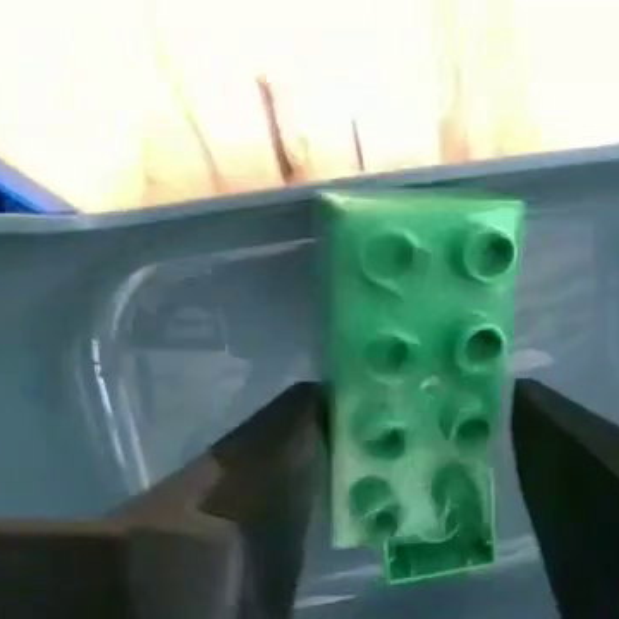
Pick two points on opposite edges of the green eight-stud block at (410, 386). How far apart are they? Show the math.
Physical span ≈ 3.0 cm
Edges: (332, 386), (501, 386)
Apparent span = 501 - 332 = 169 px
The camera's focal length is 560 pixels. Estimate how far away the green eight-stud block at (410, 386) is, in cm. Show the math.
Distance = focal length * physical span / apparent span = 560 * 3.0 / 169 = 9.9 cm
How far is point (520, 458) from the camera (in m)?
0.096
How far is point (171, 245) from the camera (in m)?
0.141
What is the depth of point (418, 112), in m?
0.148
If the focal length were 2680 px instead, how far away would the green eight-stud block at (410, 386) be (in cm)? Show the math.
Distance = focal length * physical span / apparent span = 2680 * 3.0 / 169 = 47.6 cm
